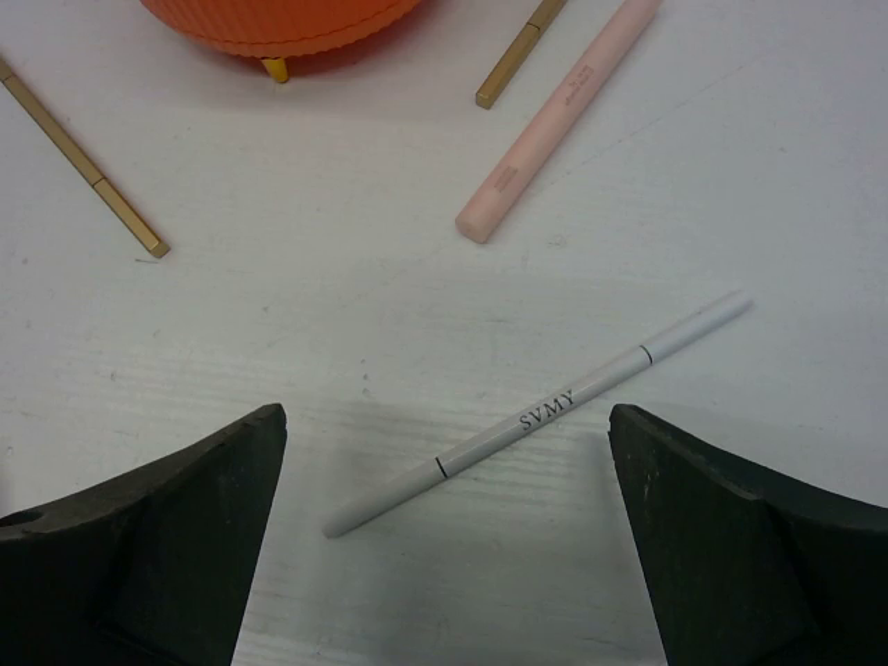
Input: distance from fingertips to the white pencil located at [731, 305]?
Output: about 10.4 cm
